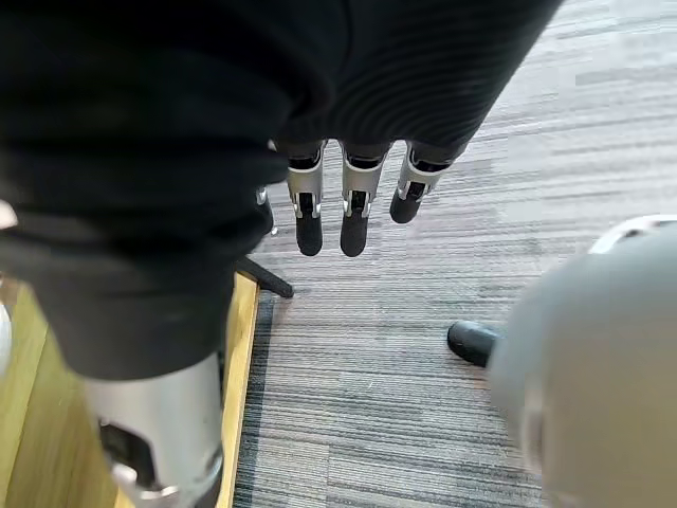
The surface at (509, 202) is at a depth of 58.8 centimetres.
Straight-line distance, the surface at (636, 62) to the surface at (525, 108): 21.8 centimetres.
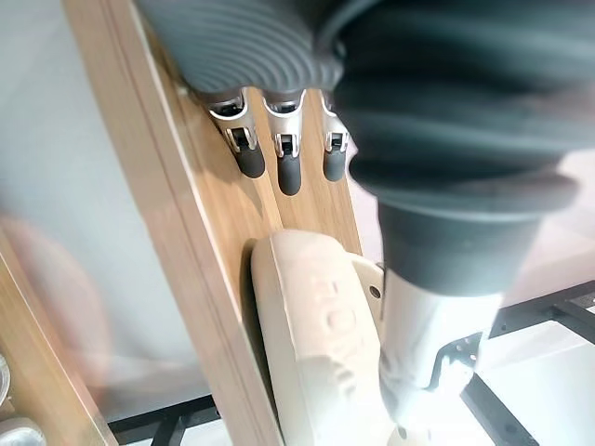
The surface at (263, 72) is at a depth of 7.1 centimetres.
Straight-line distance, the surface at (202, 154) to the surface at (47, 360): 33.8 centimetres.
